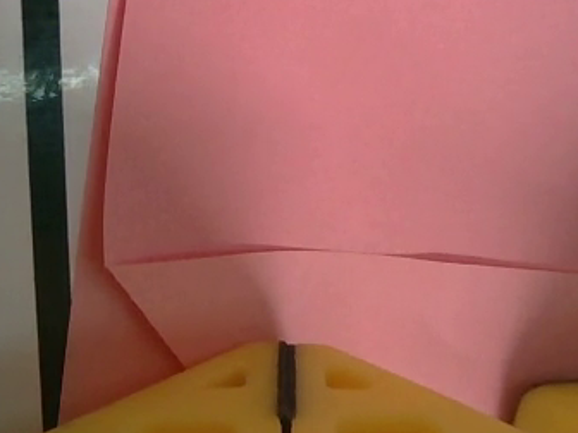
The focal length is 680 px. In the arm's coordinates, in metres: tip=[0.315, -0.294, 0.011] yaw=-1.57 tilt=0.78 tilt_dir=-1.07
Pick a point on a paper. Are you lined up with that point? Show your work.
Paper: at (401, 23)
Spot straight below the gripper: (272, 369)
Gap right in the picture ≈ 0.024 m
Gap up in the picture ≈ 0.048 m
Picture right, in the arm's axes = (cos(yaw), sin(yaw)) = (cos(-1.57), sin(-1.57)) = (0.001, -1.000)
Picture up, in the arm's axes = (-sin(yaw), cos(yaw)) = (1.000, 0.001)
Move = gap right * picture right + gap up * picture up = 0.024 * (0.001, -1.000) + 0.048 * (1.000, 0.001) = (0.048, -0.024) m
Target = tip + move = (0.315, -0.294) + (0.048, -0.024) = (0.363, -0.318) m
Length of the move = sqrt(0.048^2 + (-0.024)^2) = 0.054 m
Lined up (within 0.02 m)? 0.054 >= 0.02, so no
